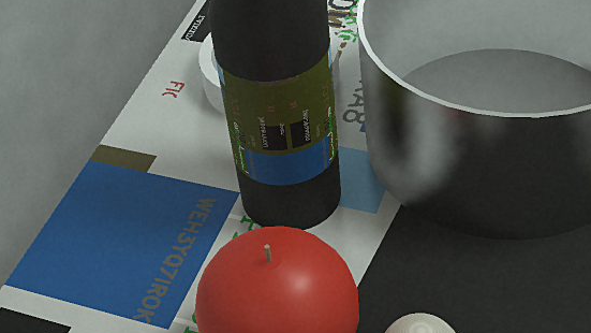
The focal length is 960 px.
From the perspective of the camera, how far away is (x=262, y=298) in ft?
1.44

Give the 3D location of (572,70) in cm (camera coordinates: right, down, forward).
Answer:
(17.7, -6.1, 62.8)

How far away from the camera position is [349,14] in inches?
27.49

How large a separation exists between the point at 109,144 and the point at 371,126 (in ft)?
0.58

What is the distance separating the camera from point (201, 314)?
0.46 metres

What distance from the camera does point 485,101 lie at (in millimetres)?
615

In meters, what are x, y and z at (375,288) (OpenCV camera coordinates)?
(0.044, 0.066, 0.525)

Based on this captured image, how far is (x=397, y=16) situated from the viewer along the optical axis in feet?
1.97

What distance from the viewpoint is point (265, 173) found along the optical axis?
0.53 meters

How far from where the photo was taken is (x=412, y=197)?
1.810 ft

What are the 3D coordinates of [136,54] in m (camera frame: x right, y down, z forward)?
(-0.185, -0.131, 1.118)

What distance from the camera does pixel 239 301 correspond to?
441mm

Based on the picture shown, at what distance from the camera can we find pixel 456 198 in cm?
52.8
